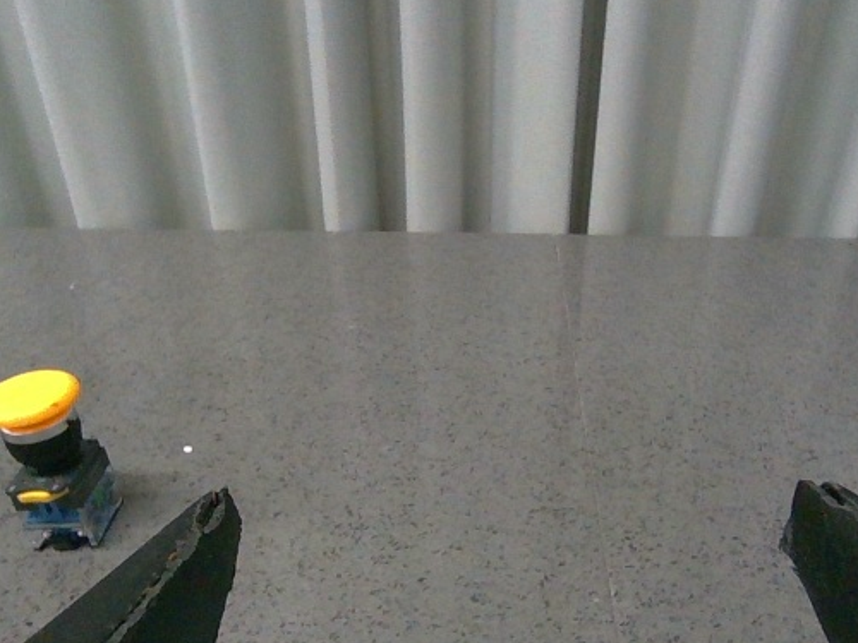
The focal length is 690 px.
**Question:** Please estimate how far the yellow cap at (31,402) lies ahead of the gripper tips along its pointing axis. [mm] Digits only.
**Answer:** 155

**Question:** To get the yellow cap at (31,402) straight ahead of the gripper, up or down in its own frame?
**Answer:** down

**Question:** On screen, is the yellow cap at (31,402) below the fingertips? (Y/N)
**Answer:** N

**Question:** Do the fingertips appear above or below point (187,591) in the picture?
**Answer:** above

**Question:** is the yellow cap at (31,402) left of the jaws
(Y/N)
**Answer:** Y

